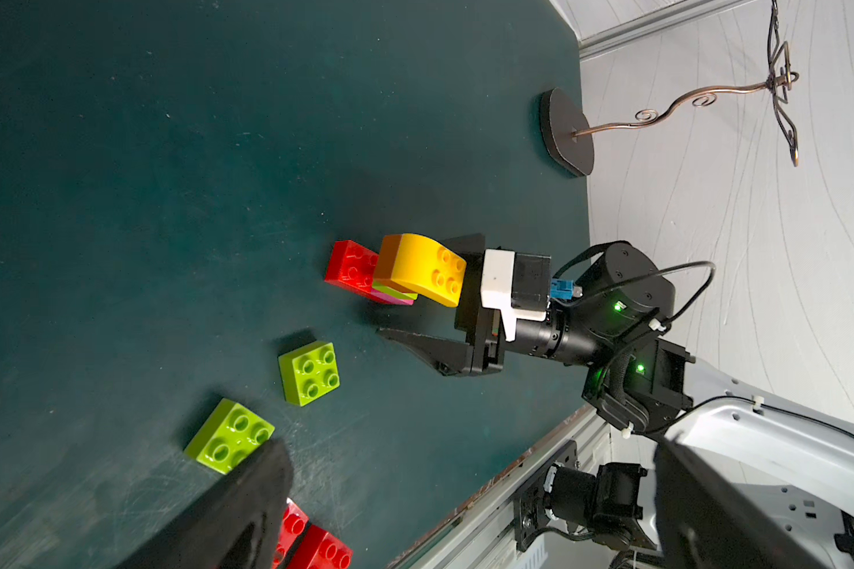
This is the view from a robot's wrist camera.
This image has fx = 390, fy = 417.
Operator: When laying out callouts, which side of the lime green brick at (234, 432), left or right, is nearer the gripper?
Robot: right
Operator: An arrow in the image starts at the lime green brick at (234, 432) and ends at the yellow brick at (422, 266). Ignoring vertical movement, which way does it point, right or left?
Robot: right
